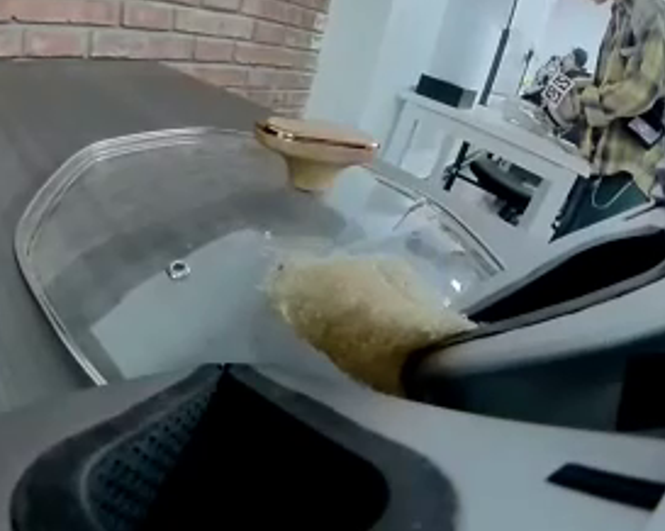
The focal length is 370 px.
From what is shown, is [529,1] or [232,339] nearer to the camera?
[232,339]

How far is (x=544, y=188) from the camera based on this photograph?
111.2 cm

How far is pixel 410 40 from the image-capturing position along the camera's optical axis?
101.6 cm

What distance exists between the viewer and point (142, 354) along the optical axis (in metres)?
0.131

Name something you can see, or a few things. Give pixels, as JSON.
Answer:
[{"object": "person", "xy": [634, 52]}]

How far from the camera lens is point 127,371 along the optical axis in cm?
12.6

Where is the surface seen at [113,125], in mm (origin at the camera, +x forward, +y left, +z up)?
(280, 200, 127)

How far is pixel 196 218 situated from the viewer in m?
0.208

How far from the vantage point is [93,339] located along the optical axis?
120 mm

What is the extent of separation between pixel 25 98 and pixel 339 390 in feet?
1.357

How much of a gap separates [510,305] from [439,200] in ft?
0.810

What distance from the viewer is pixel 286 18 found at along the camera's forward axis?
2.681ft

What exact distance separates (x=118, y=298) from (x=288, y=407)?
9.6cm

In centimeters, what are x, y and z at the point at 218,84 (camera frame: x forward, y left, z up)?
(75.9, 25.5, 42.6)

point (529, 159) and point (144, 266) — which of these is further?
point (529, 159)

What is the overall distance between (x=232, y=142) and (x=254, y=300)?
0.700 feet

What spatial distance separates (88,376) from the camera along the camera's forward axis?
0.363ft
